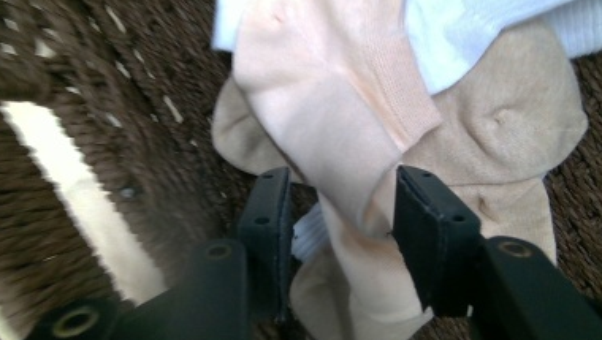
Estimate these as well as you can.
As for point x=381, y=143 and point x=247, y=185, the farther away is point x=247, y=185.
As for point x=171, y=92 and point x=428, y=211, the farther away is point x=171, y=92.
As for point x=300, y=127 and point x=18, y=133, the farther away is point x=300, y=127.
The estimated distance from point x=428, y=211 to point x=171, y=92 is 14.6 centimeters.
